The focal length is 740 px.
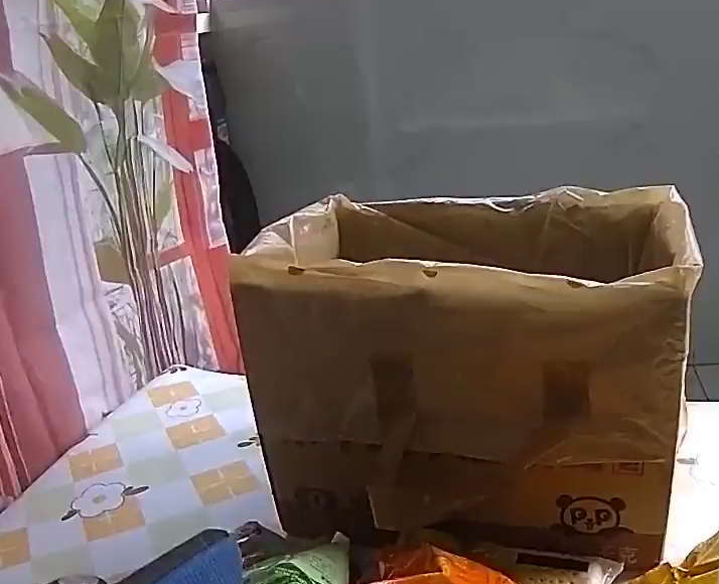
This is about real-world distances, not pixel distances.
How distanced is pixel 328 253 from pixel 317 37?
3.834 feet

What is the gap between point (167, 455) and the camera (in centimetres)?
72.3

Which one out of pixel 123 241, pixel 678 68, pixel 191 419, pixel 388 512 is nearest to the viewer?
pixel 388 512

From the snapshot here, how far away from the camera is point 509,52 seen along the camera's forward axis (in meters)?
1.594

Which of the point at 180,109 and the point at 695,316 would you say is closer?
the point at 180,109

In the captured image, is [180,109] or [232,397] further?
[180,109]

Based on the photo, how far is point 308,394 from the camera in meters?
0.515

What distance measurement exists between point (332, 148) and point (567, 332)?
139.3cm

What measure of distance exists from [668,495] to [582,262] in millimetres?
219

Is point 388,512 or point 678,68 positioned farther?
point 678,68

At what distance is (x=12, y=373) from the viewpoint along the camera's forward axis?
2.379ft

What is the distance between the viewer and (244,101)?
1.759 metres

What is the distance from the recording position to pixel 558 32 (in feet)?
5.095

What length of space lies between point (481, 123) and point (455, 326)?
4.250 ft

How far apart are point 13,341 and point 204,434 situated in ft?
0.746

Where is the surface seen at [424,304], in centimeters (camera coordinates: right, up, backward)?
(3.9, -0.8, -45.4)

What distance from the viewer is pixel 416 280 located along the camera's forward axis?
17.84 inches

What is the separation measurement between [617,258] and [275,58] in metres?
1.299

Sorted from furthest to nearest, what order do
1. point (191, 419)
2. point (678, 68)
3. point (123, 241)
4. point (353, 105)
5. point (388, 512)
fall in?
point (353, 105) → point (678, 68) → point (123, 241) → point (191, 419) → point (388, 512)

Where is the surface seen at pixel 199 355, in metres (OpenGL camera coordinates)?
(-0.230, -0.088, -1.062)

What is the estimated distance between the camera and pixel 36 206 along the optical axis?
75.8 cm

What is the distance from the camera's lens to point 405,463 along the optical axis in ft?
1.651

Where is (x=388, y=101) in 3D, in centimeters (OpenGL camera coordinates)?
(5.8, 43.7, -169.1)
